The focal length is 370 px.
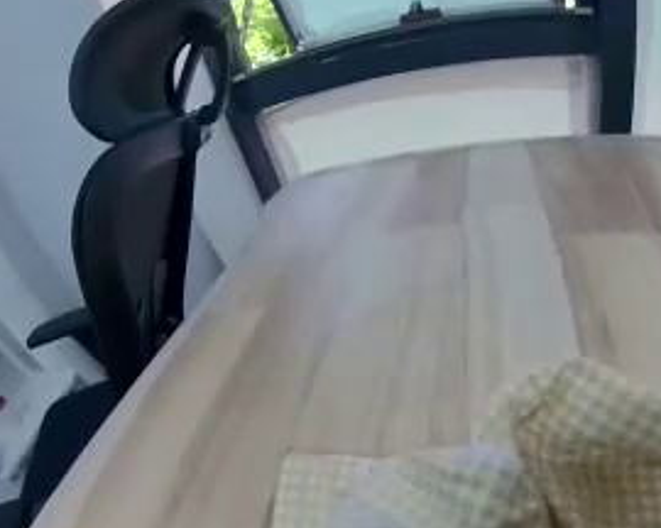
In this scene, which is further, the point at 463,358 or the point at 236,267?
the point at 236,267

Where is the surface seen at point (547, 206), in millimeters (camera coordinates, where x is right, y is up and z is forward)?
(195, 64, 312)

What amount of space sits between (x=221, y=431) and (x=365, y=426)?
9.6cm

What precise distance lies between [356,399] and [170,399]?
155 mm

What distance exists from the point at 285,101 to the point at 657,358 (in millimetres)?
1019

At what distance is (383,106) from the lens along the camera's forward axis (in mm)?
941

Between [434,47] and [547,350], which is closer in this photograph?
[547,350]

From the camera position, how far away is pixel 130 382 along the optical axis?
1.294 ft

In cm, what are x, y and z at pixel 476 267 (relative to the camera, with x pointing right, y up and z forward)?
(10.6, 0.1, 26.4)

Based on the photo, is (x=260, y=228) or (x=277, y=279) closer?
(x=277, y=279)

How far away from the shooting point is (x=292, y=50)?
1162mm

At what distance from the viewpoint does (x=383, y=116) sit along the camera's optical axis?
0.954 m

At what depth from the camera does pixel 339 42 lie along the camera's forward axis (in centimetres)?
88.7

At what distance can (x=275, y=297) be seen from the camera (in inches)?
13.10

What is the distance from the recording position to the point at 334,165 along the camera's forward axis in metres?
1.079

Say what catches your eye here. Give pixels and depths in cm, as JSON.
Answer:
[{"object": "office chair", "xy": [157, 94], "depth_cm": 44.3}]

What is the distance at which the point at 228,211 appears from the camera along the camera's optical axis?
999mm

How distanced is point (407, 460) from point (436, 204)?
0.294m
